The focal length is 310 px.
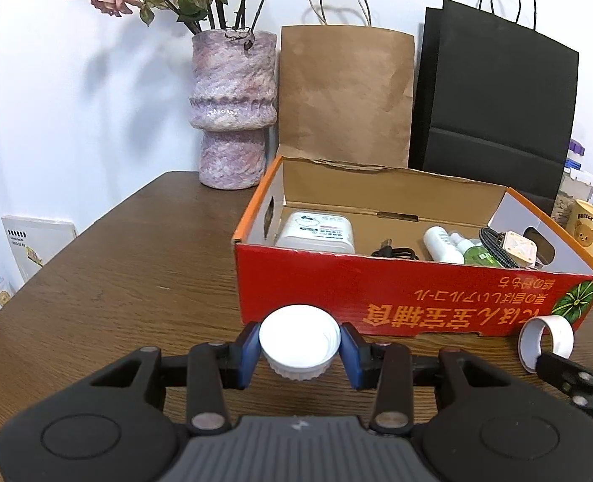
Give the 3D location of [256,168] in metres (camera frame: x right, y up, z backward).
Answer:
(-0.062, 0.112, -0.477)

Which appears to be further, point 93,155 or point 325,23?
point 93,155

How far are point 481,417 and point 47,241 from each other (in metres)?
1.036

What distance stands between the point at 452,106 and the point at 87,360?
1.624 ft

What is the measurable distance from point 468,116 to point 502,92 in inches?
2.80

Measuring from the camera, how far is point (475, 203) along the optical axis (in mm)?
391

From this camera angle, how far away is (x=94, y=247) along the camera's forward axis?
1.015 ft

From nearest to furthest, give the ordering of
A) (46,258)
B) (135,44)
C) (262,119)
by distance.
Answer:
(262,119), (135,44), (46,258)

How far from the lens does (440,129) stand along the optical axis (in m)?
0.384

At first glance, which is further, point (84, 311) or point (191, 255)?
point (191, 255)

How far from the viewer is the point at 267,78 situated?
406mm

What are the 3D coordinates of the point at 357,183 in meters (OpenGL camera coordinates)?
(0.079, 0.075, -0.398)

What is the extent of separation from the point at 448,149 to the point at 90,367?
0.476 meters

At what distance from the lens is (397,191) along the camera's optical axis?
397 mm

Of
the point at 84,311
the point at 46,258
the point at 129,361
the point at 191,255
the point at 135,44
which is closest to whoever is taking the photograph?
the point at 129,361

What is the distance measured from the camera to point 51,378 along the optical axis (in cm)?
15.6

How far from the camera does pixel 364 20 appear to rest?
416mm

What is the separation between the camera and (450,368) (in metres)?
0.081

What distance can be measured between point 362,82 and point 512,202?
0.276 m

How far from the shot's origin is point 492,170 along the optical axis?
1.290ft

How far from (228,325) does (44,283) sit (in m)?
0.212

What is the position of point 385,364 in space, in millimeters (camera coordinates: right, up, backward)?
(27, -38, -88)
